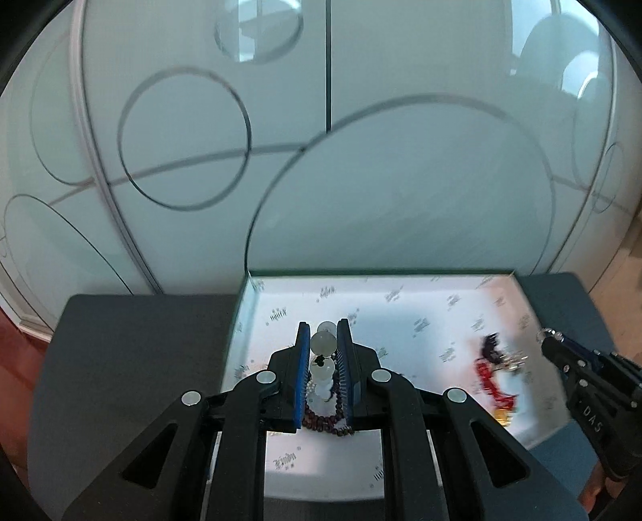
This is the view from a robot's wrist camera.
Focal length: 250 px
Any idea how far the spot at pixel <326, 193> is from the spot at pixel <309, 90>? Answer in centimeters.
10.3
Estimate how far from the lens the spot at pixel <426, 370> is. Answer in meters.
0.202
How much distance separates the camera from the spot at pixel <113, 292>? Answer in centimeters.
31.0
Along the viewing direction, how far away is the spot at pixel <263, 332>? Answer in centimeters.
23.6
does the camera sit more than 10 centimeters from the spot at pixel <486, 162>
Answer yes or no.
yes
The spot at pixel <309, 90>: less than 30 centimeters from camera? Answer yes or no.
yes
